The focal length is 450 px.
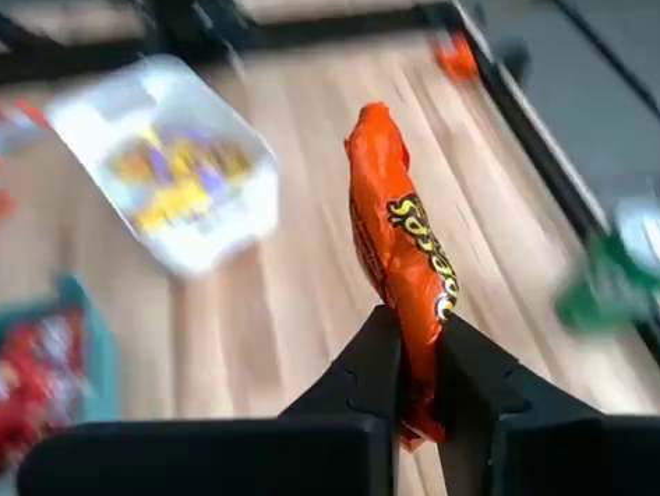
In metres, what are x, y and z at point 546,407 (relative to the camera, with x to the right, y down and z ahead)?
(0.029, 0.021, 0.058)

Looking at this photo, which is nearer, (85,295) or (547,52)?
(85,295)

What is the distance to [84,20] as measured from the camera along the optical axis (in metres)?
0.683

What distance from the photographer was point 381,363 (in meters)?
0.074

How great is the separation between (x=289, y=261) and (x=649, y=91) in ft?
7.103

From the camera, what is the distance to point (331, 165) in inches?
20.24

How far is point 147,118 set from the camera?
0.505 meters

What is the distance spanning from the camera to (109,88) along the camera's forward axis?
0.474 m

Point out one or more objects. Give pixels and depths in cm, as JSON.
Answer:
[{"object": "orange candy", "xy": [403, 281], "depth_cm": 9.2}]

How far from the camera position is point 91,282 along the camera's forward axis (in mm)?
442

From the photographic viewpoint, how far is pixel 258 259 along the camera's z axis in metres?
0.449

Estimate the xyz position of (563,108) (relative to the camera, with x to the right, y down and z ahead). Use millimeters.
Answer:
(991, -594, 1826)

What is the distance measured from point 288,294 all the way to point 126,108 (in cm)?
26.3

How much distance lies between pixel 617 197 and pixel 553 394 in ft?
5.977

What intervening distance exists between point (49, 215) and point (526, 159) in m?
0.519

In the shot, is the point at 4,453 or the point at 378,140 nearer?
the point at 378,140

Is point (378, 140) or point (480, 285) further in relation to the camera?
point (480, 285)

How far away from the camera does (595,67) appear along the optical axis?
1973mm
